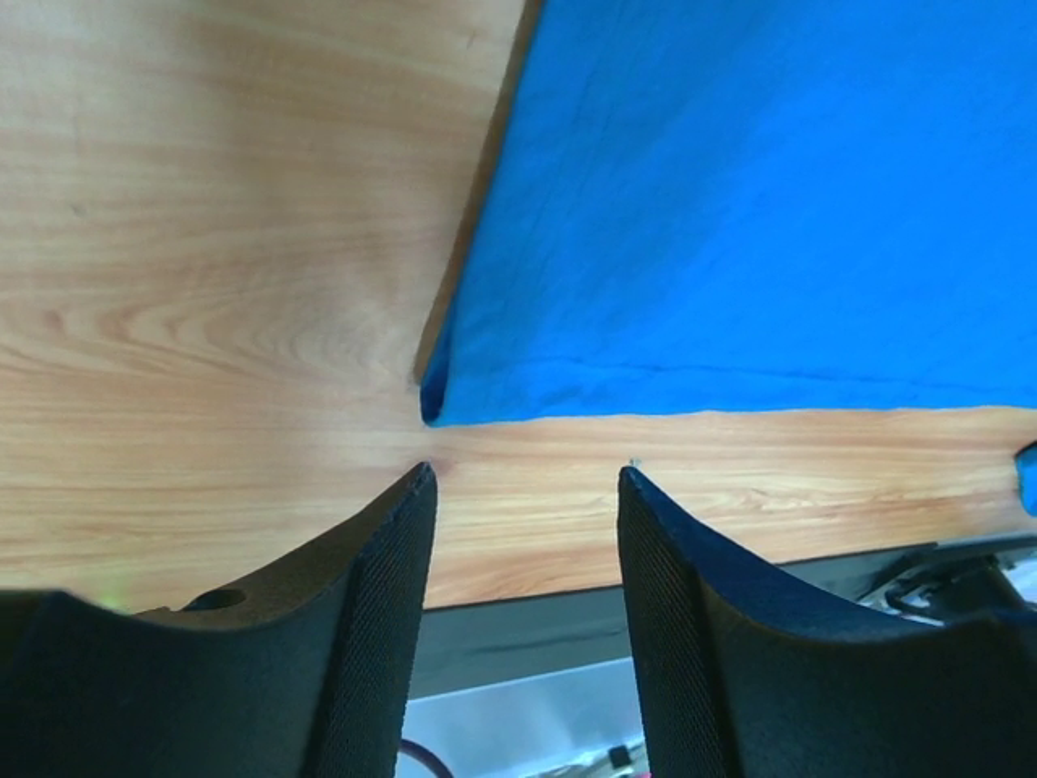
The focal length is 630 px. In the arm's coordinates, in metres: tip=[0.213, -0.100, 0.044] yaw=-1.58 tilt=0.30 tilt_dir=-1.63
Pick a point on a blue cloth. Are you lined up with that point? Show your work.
Blue cloth: at (762, 203)
Spot straight below the gripper: (488, 376)
Gap right in the image ~ 0.071 m
Gap up in the image ~ 0.040 m
Image right, in the arm's axes = (cos(yaw), sin(yaw)) = (cos(-1.58), sin(-1.58)) = (-0.009, -1.000)
Image up, in the arm's axes = (-sin(yaw), cos(yaw)) = (1.000, -0.009)
Move = gap right * image right + gap up * image up = 0.071 * (-0.009, -1.000) + 0.040 * (1.000, -0.009) = (0.039, -0.071) m
New position = tip + move = (0.213, -0.100) + (0.039, -0.071) = (0.252, -0.171) m
Length of the move = sqrt(0.039**2 + (-0.071)**2) = 0.081 m
Lined up (within 0.02 m)? 0.081 >= 0.02, so no
